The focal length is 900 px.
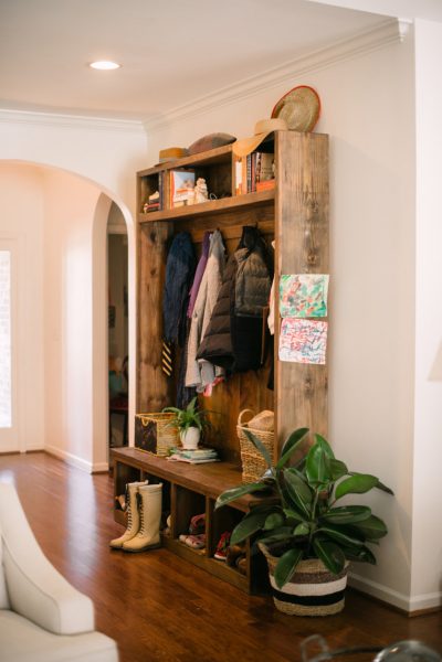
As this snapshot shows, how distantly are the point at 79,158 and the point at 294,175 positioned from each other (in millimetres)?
2211

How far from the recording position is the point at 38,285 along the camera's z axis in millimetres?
8602

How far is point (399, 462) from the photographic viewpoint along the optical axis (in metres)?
4.10

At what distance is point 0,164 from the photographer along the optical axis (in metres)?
8.29

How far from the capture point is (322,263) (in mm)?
4469

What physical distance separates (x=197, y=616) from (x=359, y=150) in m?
2.30

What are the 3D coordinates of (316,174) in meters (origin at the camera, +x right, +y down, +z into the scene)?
(0.47, -0.77, 4.44)

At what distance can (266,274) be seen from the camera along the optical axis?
4.82m

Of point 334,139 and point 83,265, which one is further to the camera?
point 83,265

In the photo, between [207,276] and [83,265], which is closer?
[207,276]

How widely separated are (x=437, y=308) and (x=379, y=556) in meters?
1.19

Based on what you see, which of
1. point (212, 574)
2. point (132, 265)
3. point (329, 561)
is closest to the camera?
point (329, 561)

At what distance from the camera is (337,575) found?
3.97m

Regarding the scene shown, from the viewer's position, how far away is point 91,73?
195 inches

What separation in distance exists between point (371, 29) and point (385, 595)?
8.57 feet

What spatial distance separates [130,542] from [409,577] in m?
1.75

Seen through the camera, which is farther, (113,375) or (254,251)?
(113,375)

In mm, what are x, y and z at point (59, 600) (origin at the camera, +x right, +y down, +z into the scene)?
(-473, 789, 2631)

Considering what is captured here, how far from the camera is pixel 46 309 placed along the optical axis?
338 inches

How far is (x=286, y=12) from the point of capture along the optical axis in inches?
154

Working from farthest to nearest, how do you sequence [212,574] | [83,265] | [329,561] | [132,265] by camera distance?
[83,265]
[132,265]
[212,574]
[329,561]

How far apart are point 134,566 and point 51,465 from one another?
127 inches

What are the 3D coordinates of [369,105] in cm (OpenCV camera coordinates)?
(70, -107, 425)
